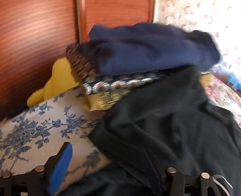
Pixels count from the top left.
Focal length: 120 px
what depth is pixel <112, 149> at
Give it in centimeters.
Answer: 13.1
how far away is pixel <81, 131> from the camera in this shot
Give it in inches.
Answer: 6.2
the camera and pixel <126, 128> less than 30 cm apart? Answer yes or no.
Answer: Yes.
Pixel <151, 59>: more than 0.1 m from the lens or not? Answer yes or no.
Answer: Yes.
